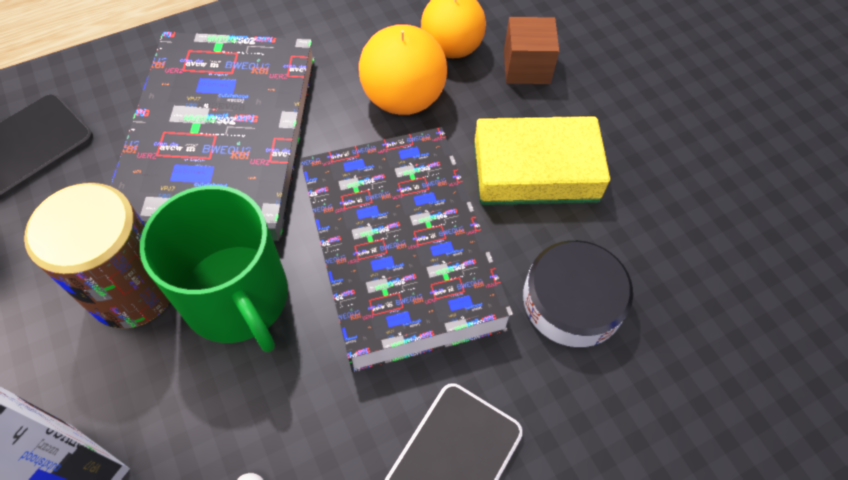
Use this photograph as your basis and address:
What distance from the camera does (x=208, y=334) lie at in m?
0.53

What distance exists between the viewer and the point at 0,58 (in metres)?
1.70

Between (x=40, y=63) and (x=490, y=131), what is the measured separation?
470 millimetres

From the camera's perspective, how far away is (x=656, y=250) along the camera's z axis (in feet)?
1.94

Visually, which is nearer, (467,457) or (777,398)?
(467,457)

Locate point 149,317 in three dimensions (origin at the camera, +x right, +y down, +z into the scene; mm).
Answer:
(-223, 63, 542)

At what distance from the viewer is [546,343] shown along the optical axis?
54.7 centimetres

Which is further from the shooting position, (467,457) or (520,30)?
(520,30)

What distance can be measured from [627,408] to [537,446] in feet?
0.26

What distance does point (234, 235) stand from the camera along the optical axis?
56.3 centimetres

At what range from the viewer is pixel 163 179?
0.59 meters

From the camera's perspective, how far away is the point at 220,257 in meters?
0.58

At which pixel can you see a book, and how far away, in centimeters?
[402,249], 54.8 centimeters

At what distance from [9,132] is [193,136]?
183 millimetres

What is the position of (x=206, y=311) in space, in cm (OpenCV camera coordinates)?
(-15.9, 5.2, 48.5)

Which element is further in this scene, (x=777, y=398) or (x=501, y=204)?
(x=501, y=204)

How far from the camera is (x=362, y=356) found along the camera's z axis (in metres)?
0.51

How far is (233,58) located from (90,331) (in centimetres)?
29.2

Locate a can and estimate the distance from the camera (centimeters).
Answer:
[577, 293], 53.1 centimeters
